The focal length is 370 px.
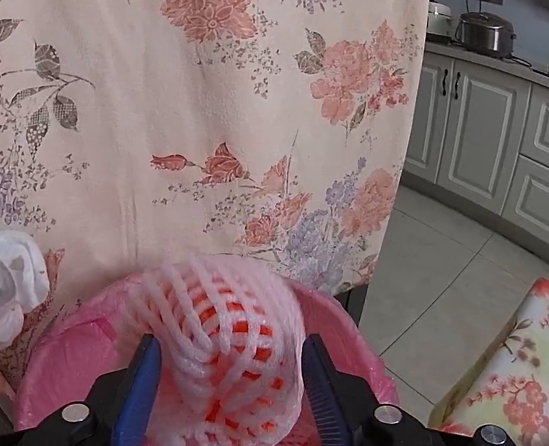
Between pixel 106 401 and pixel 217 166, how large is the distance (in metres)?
0.294

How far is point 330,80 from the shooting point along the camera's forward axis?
0.414 metres

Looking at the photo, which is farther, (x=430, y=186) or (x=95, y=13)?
(x=430, y=186)

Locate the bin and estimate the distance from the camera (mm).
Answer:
(37, 379), 193 mm

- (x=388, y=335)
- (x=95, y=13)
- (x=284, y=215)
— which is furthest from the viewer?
(x=388, y=335)

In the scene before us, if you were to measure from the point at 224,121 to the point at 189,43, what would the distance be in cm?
8.2

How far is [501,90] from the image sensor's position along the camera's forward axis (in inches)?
50.15

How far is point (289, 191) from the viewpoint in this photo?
436 mm

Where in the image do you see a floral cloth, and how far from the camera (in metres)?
[138,71], 0.270 metres

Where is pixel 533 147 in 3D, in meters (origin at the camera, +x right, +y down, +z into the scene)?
(1.112, -0.341, 1.247)

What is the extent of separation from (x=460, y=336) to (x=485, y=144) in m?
0.881

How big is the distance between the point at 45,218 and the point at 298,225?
30.7 cm

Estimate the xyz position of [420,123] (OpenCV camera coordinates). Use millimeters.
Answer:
(732, -499, 1671)

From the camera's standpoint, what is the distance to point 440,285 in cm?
126.9

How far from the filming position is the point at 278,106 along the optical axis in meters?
0.365

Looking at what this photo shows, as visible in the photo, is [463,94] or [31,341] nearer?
[31,341]

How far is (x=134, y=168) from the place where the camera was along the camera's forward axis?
305 millimetres

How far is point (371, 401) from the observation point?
8.5 centimetres

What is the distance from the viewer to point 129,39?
253mm
